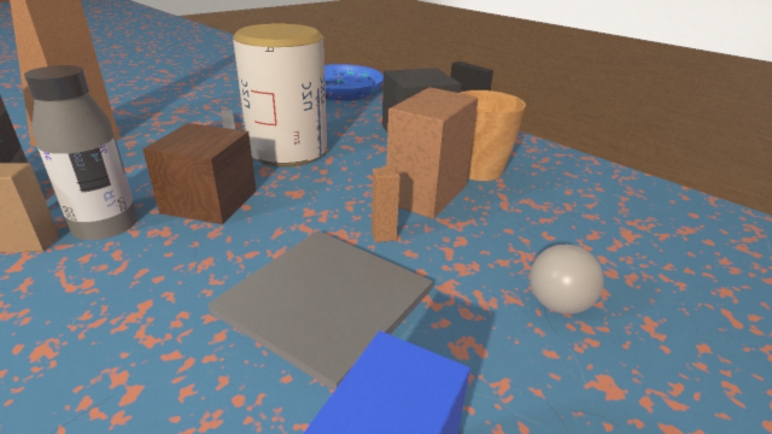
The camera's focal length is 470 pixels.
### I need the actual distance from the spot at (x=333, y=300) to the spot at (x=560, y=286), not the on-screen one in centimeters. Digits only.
12.5

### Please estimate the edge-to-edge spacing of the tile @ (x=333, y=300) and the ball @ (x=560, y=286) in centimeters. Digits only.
5.7

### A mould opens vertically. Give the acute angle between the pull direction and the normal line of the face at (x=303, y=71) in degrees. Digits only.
90

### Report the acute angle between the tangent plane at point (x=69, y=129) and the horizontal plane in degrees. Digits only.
69

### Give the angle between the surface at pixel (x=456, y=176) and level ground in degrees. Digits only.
90

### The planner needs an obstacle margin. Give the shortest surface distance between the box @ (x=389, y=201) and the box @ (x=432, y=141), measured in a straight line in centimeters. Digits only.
3.1

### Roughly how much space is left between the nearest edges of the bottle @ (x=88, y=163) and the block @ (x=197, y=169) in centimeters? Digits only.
1.4

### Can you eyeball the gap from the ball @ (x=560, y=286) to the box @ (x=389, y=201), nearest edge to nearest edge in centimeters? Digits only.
9.4

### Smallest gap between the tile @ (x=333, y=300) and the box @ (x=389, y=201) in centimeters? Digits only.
1.9

